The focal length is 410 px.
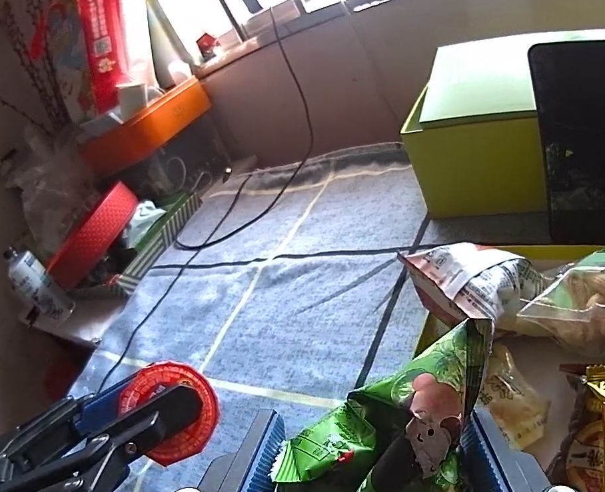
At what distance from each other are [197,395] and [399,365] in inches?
6.04

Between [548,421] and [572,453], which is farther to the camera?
[548,421]

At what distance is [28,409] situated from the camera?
0.989 m

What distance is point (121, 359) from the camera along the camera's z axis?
455 mm

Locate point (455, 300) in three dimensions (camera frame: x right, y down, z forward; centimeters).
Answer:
(8.0, 2.8, 20.4)

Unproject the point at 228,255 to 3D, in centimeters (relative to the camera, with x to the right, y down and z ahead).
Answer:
(-9.5, 1.0, 52.4)

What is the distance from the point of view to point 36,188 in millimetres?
724

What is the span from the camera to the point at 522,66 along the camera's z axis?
0.306 metres

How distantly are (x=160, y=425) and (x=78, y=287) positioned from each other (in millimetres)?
642

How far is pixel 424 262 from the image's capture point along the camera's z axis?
23.6 cm

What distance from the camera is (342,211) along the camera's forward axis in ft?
1.571

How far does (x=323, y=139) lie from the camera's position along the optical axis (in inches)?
29.14

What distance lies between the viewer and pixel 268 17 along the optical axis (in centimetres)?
64.9

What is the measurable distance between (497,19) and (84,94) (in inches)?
27.48

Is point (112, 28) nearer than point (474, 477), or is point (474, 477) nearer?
point (474, 477)

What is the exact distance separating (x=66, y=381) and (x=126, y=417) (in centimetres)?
111.4

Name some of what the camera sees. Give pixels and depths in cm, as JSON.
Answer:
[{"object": "green snack bag", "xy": [392, 471], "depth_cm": 8.3}]

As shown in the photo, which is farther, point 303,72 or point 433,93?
point 303,72
